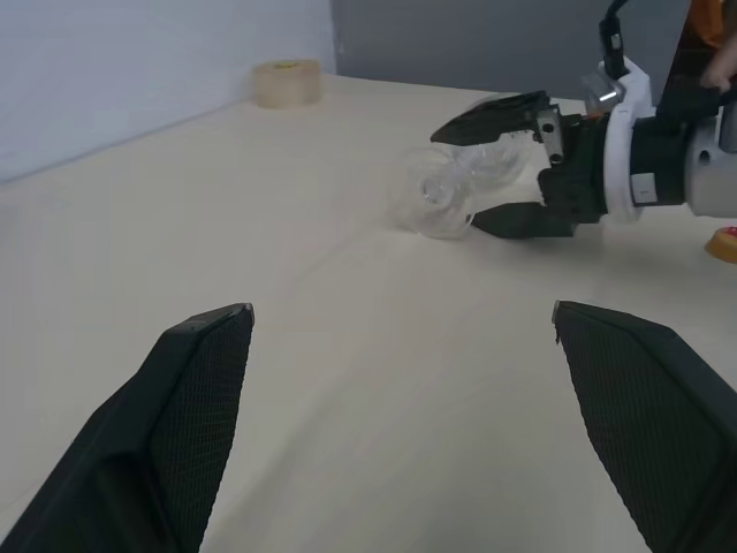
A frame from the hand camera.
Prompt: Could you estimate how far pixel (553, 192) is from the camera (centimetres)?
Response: 27.9 cm

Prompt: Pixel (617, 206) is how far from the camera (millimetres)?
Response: 258 mm

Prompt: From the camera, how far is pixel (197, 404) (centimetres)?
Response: 7.1 cm

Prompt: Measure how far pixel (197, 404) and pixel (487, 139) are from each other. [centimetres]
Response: 26.0 cm

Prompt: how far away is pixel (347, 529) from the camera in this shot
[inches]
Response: 6.8 in

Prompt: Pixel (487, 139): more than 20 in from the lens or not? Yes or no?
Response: No

